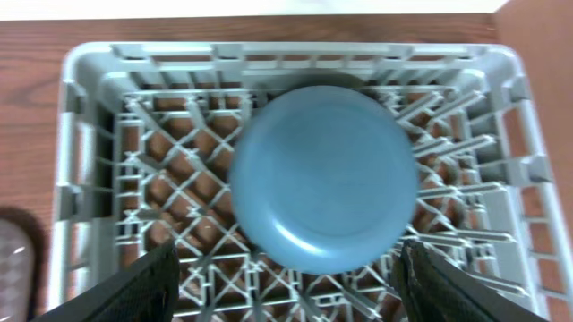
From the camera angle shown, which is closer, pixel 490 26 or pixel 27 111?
pixel 27 111

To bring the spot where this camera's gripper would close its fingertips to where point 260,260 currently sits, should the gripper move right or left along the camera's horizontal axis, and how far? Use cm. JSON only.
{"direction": "left", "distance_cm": 2.7}

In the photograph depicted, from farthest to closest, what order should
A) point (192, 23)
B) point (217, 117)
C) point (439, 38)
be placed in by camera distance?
point (439, 38) > point (192, 23) > point (217, 117)

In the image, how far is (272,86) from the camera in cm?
36.0

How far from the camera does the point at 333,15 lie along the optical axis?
1.414 ft

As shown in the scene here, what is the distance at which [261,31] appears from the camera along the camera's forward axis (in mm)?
411

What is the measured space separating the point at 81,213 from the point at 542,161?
0.471 meters

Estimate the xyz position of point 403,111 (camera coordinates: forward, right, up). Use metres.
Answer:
(0.372, 0.153, 0.062)

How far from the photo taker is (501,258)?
354 millimetres

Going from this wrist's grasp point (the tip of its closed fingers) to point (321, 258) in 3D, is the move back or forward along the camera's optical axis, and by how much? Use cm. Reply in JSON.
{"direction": "forward", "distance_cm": 16.2}

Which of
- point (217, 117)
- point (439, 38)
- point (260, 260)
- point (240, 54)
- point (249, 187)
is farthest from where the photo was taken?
point (439, 38)

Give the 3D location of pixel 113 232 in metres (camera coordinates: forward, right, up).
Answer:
(0.313, -0.185, -0.079)

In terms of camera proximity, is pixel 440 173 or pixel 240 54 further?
pixel 440 173

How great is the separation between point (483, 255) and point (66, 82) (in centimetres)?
50.1

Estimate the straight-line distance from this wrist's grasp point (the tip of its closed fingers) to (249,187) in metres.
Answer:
0.175

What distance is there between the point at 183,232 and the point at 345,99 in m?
0.224

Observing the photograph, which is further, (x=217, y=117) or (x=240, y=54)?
(x=217, y=117)

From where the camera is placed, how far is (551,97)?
0.367 metres

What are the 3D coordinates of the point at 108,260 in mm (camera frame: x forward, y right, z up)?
(302, -183, -106)

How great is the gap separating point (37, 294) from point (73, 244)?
110 mm

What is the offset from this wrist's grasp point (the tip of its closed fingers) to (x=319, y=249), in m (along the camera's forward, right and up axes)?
(0.160, 0.031, -0.044)

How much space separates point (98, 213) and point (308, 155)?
0.727 feet

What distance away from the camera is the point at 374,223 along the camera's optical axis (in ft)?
0.856

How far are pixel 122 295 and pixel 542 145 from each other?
0.409 meters

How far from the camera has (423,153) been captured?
370mm

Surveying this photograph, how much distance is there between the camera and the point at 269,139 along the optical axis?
267 mm

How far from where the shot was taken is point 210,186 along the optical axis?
0.353 m
